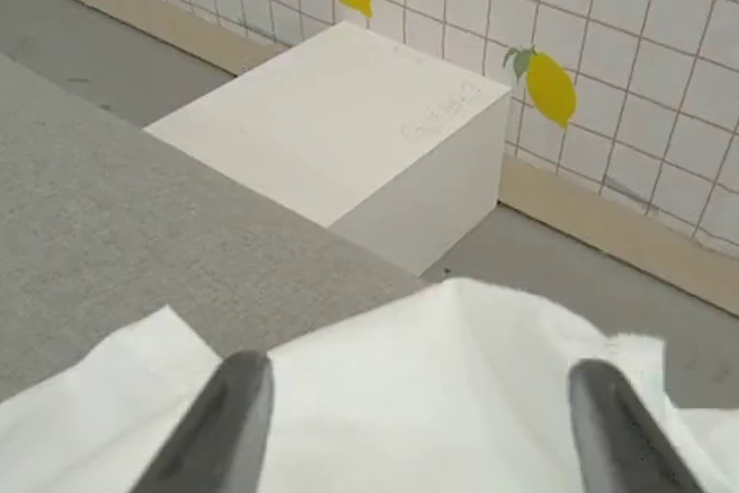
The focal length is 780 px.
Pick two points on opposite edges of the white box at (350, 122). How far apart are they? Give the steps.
Real size ≈ 28.6 cm
Opposite edges: (252, 71), (497, 199)
Apparent size = √((497 − 252)² + (199 − 71)²) = 276 px
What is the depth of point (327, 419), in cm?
18.3
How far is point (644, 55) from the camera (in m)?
0.659
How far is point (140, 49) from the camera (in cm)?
107.7
